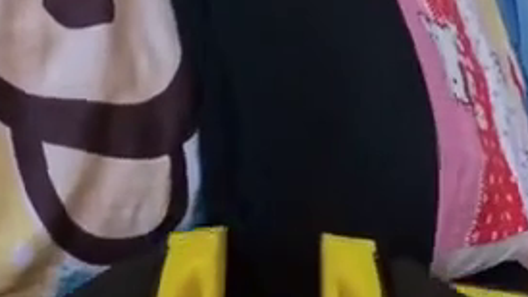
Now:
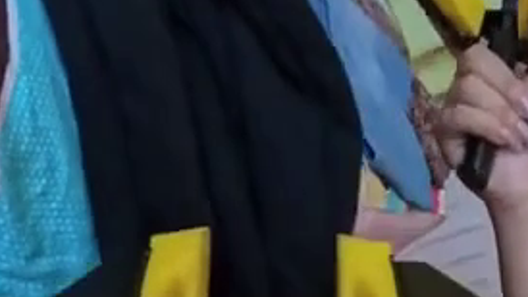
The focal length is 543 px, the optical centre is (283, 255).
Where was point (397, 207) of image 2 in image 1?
out of view
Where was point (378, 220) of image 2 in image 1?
out of view
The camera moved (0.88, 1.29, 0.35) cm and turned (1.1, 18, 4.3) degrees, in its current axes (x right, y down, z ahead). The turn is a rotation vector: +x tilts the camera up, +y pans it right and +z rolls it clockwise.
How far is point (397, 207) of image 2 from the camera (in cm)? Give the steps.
Same point in image 1: out of view, so can't triangulate
Estimated depth ≈ 81.4 cm
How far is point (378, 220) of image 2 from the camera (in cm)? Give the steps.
Same point in image 1: out of view, so can't triangulate
Estimated depth ≈ 73.5 cm
